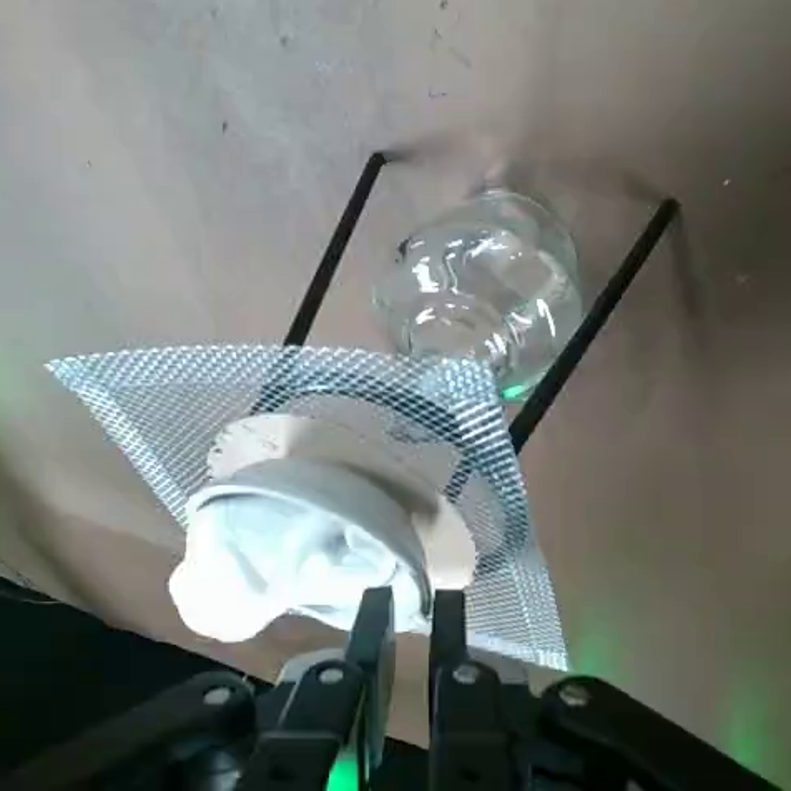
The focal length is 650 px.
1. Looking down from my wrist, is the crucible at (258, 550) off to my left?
Yes
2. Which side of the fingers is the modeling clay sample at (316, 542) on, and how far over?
Left 0.9 inches
